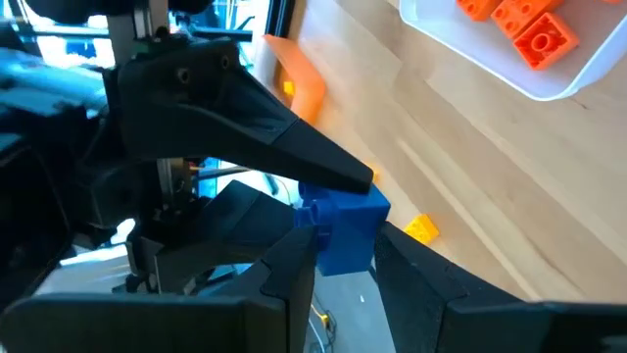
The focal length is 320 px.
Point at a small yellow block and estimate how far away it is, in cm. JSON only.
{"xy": [421, 227], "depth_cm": 42.0}
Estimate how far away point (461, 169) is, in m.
0.37
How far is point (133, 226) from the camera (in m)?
0.15
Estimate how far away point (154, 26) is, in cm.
11.0
